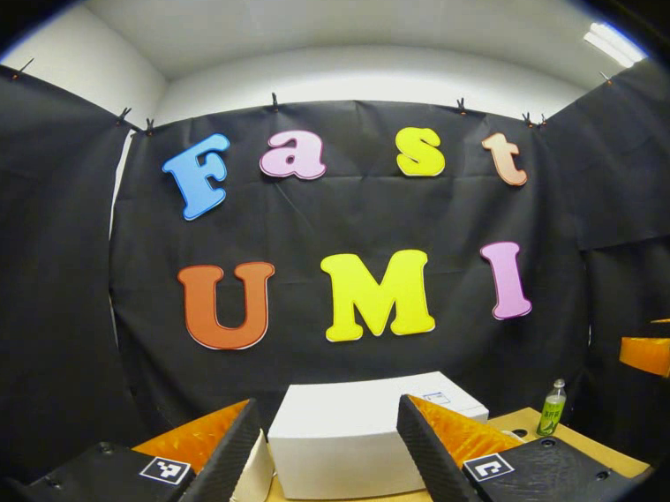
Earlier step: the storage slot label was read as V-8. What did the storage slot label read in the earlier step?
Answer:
V-8
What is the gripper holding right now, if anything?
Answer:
It doesn't appear to be holding anything
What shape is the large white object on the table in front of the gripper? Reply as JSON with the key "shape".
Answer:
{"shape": "rectangular box"}
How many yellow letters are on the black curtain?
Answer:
Two
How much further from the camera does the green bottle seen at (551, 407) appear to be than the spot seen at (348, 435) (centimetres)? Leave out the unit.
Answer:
6.9
